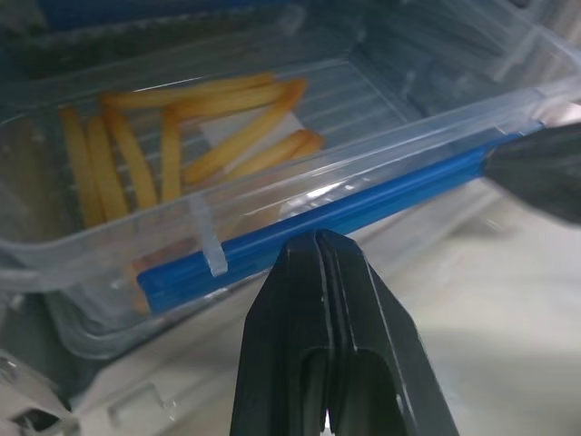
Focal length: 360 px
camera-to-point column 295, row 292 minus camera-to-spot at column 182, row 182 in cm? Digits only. -10.7
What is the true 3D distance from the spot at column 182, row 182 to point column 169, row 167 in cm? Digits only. 1.0
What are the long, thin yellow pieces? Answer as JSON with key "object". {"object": "french fries"}
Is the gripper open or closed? The gripper is open.
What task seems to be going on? Handling a clear bin of fries
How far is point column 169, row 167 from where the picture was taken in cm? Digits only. 17.4
